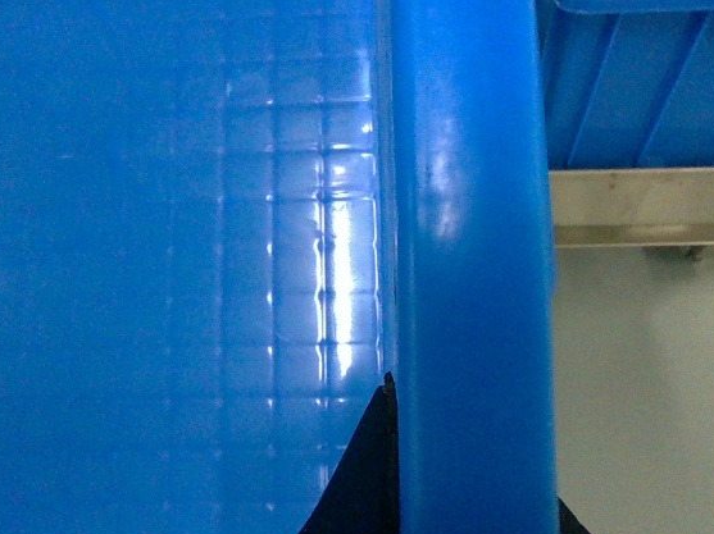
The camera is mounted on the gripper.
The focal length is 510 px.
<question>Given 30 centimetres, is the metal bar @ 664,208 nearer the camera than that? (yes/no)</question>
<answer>No.</answer>
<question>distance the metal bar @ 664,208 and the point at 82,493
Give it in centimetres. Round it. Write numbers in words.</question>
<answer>Fifty-one centimetres.</answer>
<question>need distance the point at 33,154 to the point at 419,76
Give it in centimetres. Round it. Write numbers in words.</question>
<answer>Twenty-three centimetres.</answer>
